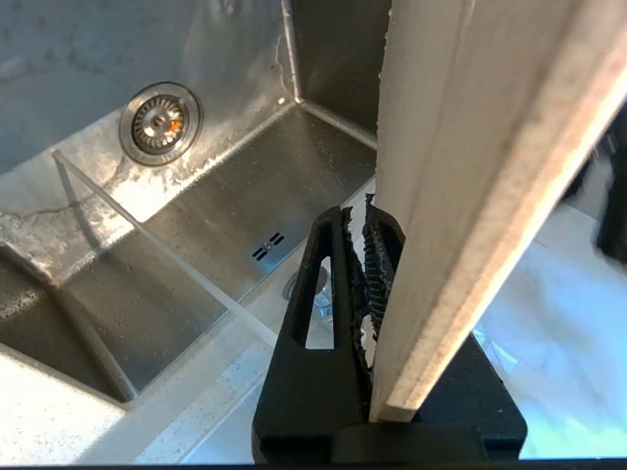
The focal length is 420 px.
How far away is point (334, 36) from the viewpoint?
1.898 feet

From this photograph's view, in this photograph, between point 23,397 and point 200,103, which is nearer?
point 23,397

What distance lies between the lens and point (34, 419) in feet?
1.173

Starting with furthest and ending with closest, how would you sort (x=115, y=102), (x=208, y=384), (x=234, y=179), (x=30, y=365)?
1. (x=234, y=179)
2. (x=208, y=384)
3. (x=115, y=102)
4. (x=30, y=365)

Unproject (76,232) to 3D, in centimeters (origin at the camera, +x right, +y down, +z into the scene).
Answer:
(-30.7, -0.3, 54.4)

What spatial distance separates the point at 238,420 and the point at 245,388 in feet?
0.134

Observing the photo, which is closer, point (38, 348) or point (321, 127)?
point (38, 348)

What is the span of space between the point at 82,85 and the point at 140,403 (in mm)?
357

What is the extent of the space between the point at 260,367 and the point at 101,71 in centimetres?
41.0

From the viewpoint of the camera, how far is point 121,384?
1.598ft

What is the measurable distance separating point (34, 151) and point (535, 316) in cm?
67.4

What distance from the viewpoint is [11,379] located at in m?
0.318

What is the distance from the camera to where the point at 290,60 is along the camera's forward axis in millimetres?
649

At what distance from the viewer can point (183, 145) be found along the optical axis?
596 millimetres

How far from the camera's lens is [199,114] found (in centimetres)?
58.7

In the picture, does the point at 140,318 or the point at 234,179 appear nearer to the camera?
the point at 140,318

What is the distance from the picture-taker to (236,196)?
2.059 feet

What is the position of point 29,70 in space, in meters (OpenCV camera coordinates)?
(-0.273, -0.158, 0.403)

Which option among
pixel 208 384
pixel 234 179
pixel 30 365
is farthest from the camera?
pixel 234 179

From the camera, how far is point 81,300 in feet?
1.802

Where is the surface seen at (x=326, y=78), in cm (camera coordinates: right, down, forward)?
(1.9, -24.1, 64.8)

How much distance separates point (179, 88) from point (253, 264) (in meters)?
0.247

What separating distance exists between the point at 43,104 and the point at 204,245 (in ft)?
0.820
